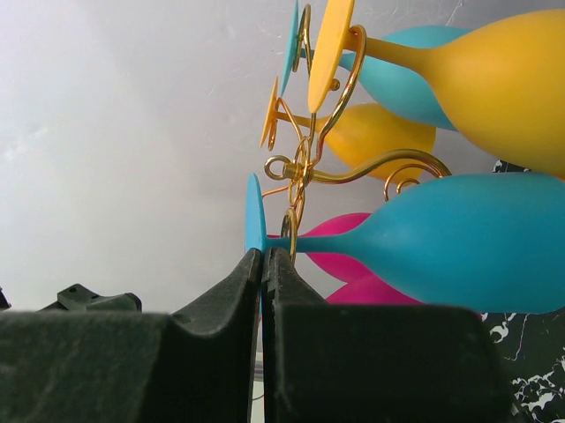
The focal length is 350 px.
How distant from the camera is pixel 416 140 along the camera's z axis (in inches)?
13.11

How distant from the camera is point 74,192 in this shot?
1.808 ft

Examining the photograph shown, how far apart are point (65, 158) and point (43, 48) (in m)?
0.152

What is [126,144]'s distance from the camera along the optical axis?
0.516 meters

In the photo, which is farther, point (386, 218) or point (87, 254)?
point (87, 254)

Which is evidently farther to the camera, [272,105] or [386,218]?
[272,105]

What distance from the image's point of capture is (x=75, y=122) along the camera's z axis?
0.500 m

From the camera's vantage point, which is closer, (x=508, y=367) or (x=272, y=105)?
(x=272, y=105)

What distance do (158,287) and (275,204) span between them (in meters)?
0.276

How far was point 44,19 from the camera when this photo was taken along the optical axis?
1.440ft

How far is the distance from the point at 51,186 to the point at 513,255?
2.027 feet

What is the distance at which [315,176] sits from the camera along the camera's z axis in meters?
0.270

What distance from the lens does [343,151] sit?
1.176 feet

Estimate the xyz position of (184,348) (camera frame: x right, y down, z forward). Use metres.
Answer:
(-0.009, 0.012, 0.032)

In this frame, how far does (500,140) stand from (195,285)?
1.871 feet

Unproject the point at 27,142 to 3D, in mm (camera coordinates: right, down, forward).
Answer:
(-381, -108, 512)

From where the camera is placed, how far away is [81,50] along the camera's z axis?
1.495ft
